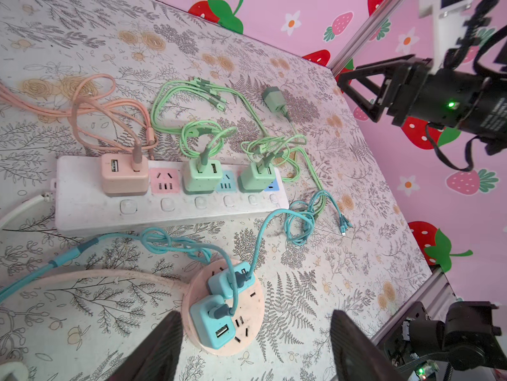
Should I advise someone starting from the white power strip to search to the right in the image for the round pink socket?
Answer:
yes
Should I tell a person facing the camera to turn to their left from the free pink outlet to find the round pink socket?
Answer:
yes
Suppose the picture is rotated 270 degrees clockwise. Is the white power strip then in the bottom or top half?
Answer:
bottom
